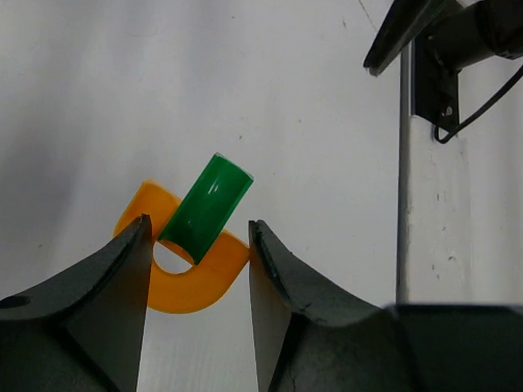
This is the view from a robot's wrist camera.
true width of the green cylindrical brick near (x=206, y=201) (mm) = 15
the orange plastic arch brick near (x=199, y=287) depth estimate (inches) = 5.8
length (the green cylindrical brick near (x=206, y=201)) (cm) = 3.2
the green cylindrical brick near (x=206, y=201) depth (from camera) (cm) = 13.1
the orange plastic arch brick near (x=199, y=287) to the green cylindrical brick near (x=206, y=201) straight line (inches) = 1.4
